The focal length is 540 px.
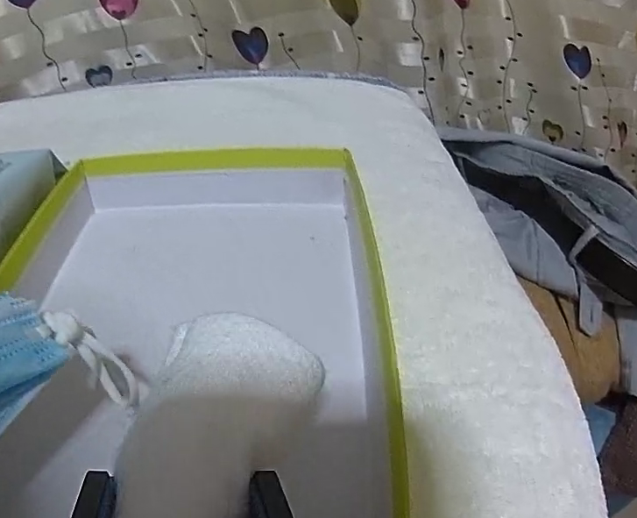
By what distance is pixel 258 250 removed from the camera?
26.5cm

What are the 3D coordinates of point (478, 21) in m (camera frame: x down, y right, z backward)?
(-0.329, 0.237, -0.677)

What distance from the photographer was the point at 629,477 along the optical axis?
0.532 m

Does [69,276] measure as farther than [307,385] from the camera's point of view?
Yes

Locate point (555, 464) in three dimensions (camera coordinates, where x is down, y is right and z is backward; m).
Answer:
(0.067, 0.090, -0.172)

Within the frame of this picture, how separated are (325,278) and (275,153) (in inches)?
3.18

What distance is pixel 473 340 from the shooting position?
221 millimetres

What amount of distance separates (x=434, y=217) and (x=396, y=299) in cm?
7.9

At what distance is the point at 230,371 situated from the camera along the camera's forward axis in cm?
13.0

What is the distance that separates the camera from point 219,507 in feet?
0.339

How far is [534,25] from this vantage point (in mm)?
670

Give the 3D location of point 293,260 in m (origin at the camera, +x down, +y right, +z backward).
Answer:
(0.001, -0.012, -0.260)

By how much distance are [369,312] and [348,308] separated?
34 millimetres

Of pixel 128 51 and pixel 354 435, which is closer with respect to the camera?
pixel 354 435

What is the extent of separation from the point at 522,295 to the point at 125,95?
38.6cm

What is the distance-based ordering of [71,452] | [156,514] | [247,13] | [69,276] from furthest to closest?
[247,13] > [69,276] > [71,452] > [156,514]

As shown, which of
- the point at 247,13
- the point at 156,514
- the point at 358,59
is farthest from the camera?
the point at 358,59

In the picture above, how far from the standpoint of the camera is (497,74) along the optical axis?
0.732m

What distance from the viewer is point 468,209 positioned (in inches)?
12.41

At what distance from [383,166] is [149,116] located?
0.656 ft

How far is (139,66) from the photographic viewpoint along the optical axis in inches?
26.20

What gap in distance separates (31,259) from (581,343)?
50.8 cm

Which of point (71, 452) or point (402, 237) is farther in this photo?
point (402, 237)
